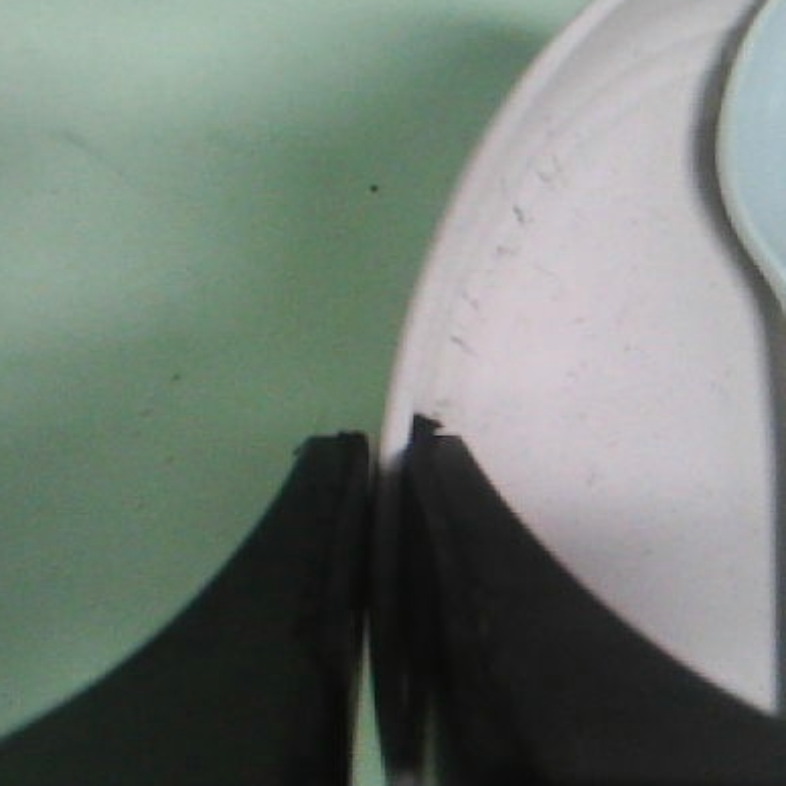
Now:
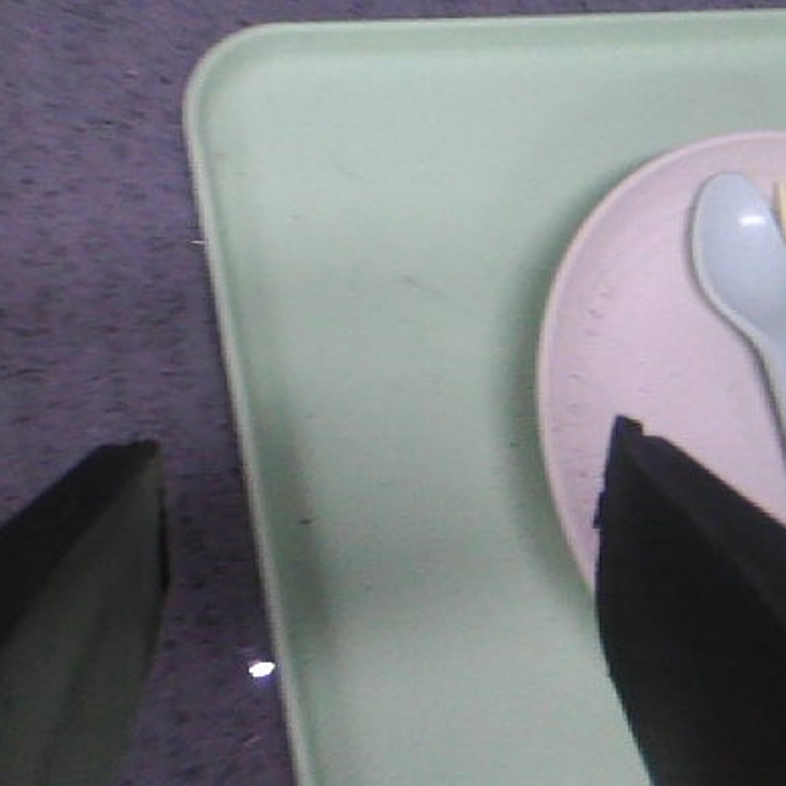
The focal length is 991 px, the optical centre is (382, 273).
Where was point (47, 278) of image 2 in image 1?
out of view
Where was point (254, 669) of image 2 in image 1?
out of view
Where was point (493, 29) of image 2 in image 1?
out of view
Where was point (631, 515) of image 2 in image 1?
on the gripper
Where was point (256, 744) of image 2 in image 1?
out of view
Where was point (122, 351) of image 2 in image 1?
out of view
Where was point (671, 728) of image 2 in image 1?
on the gripper
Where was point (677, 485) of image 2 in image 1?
on the gripper
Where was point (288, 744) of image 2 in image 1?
out of view
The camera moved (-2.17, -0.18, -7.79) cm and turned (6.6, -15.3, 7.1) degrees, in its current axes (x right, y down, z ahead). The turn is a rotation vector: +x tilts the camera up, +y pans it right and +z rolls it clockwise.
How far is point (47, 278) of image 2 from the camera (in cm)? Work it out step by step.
Match in image 1: out of view, so can't triangulate
Estimated depth ≈ 28.1 cm
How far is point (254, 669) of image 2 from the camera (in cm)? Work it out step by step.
Match in image 1: out of view, so can't triangulate
Estimated depth ≈ 25.3 cm
